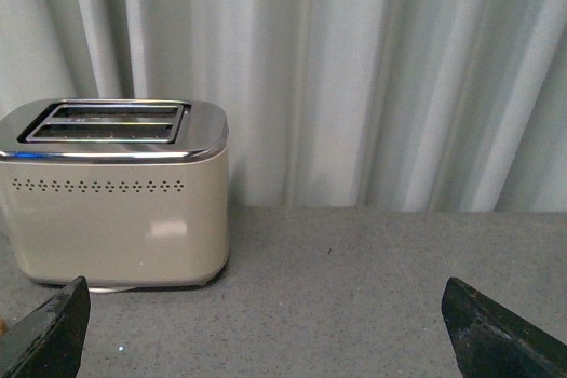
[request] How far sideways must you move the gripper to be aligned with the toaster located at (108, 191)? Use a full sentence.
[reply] Compared with the fingertips, the toaster located at (108, 191) sits off to the side by 12 cm left.
